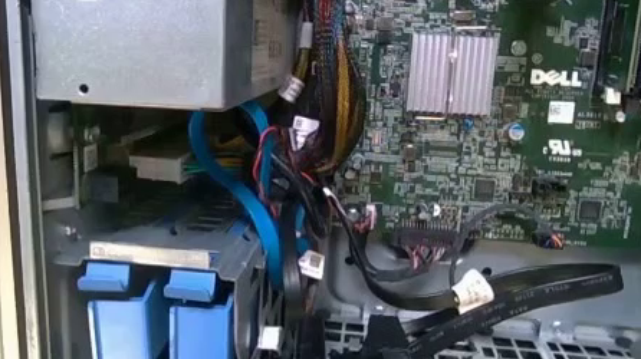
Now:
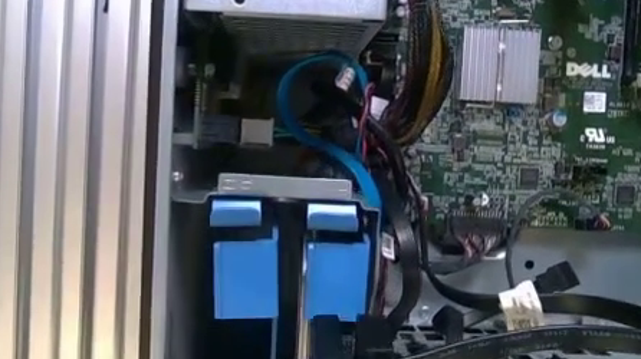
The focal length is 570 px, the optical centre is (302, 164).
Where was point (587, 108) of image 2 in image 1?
[552, 118]
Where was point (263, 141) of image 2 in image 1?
[171, 179]
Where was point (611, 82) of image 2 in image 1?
[582, 91]
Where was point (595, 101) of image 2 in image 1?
[562, 111]
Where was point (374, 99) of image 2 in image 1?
[302, 122]
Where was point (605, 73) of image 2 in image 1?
[575, 81]
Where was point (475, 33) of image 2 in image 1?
[426, 40]
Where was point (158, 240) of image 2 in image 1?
[30, 305]
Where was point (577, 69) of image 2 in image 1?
[542, 77]
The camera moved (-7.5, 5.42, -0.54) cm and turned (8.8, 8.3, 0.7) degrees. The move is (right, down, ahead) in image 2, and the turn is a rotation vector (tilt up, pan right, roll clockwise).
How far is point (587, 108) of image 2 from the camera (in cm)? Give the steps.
Match in image 1: (552, 118)
Lens distortion: small
Corrected for the turn = (552, 118) rotated by (-8.8, -8.3, -0.7) degrees = (459, 204)
Disparity in x = 459 - 587 = -128 px
Pixels from centre = 459 - 302 = 157 px
Depth = (focal length × move right - pixels from centre × move ahead) / disparity = (570 × (-7.5) - 157 × (-0.54)) / (-128) = (-4275 - (-84.78)) / (-128) = -4190.22 / (-128) = 32.7 cm
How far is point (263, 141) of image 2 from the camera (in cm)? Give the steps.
Match in image 1: (171, 179)
Lens distortion: small
Corrected for the turn = (171, 179) rotated by (-8.8, -8.3, -0.7) degrees = (78, 273)
Disparity in x = 78 - 263 = -185 px
Pixels from centre = 78 - 302 = -224 px
Depth = (focal length × move right - pixels from centre × move ahead) / disparity = (570 × (-7.5) - (-224) × (-0.54)) / (-185) = (-4275 - 120.96) / (-185) = -4395.96 / (-185) = 23.8 cm
